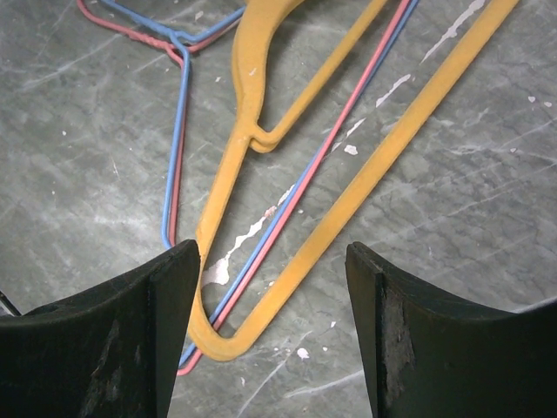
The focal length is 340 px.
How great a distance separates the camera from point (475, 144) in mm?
225

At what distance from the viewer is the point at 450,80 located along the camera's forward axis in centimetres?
22.3

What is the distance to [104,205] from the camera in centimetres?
24.6

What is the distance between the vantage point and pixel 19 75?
0.832 ft

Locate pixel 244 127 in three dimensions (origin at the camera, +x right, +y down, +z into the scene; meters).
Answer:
(-0.026, -0.050, 0.218)

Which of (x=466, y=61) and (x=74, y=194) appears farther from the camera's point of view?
(x=74, y=194)

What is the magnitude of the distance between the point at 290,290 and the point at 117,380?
0.148 meters

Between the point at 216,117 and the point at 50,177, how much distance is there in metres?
0.132

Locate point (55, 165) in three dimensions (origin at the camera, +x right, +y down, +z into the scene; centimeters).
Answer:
(-17.0, -3.1, 25.0)

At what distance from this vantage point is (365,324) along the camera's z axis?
123 mm

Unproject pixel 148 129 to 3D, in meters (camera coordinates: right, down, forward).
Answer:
(-0.098, -0.055, 0.244)

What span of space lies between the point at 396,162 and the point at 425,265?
0.233ft

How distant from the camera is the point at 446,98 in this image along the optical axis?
22.7cm

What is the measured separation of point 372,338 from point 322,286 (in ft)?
0.388

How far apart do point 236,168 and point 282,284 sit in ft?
0.268

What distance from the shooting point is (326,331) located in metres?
0.232

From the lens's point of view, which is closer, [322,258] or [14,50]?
[322,258]

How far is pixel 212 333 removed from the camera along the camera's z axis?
226 mm

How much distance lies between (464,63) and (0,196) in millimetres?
344

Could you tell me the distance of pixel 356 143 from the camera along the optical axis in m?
0.231

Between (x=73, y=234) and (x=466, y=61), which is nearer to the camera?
(x=466, y=61)
